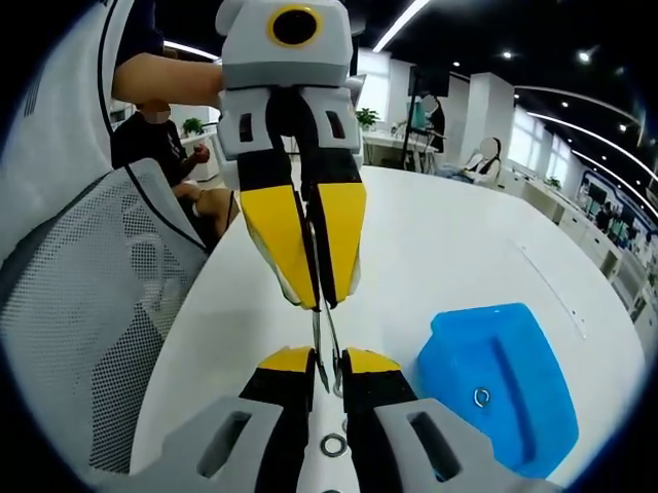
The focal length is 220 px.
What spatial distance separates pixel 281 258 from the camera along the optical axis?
78 mm

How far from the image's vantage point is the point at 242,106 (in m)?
0.093

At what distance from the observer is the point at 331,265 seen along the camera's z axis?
0.265ft

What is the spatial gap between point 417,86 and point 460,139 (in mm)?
3089

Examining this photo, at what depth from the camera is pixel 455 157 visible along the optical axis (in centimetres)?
379.2

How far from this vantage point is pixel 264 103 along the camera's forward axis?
0.097 metres

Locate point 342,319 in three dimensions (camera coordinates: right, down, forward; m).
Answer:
(0.012, 0.065, 0.199)

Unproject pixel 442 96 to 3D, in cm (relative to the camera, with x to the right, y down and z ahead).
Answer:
(92.4, -128.7, 127.6)

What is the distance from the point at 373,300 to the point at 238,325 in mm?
139

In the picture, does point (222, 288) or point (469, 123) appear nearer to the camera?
point (222, 288)

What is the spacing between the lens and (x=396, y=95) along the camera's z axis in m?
3.303

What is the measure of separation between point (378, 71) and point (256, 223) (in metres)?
4.739

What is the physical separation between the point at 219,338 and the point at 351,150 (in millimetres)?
183

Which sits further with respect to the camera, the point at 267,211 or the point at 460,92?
the point at 460,92

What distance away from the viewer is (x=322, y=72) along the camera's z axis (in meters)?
0.098

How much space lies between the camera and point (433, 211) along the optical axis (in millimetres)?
442

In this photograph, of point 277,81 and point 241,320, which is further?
point 241,320
